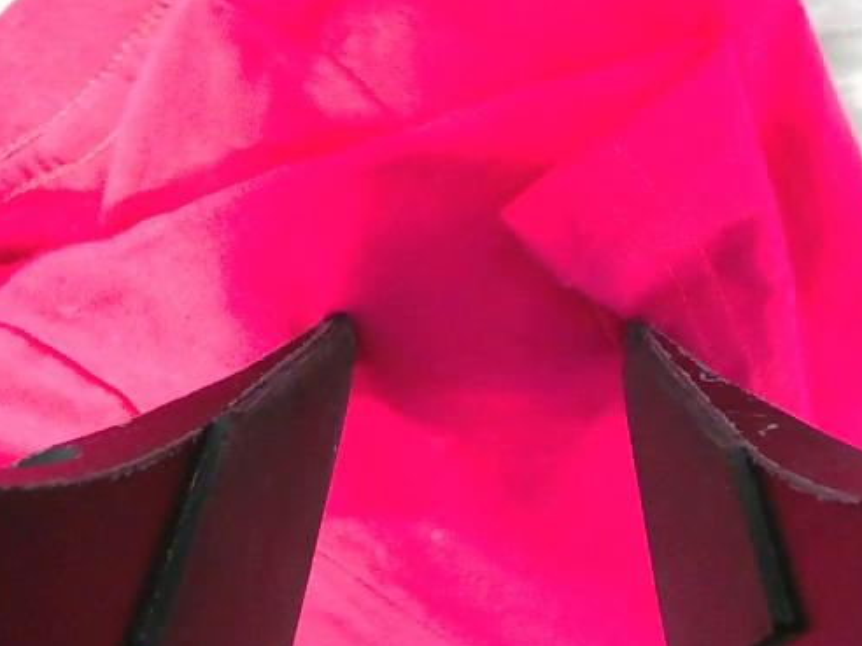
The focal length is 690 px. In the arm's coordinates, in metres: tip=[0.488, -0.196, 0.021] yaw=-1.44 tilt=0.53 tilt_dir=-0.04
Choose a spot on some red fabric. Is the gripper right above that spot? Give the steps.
Red fabric: at (482, 91)
Spot straight below the gripper: (485, 334)
Offset right in the image ≈ 0.000 m
Offset up in the image ≈ 0.051 m
Image right, in the arm's axes = (cos(yaw), sin(yaw)) = (cos(-1.44), sin(-1.44)) = (0.130, -0.991)
Image up, in the arm's axes = (-sin(yaw), cos(yaw)) = (0.991, 0.130)
Move = offset right * image right + offset up * image up = 0.000 * (0.130, -0.991) + 0.051 * (0.991, 0.130) = (0.051, 0.007) m
New position = tip + move = (0.488, -0.196) + (0.051, 0.007) = (0.539, -0.189) m
Length of the move = sqrt(0.051^2 + 0.007^2) = 0.051 m
Lined up (within 0.02 m)? 0.051 >= 0.02, so no
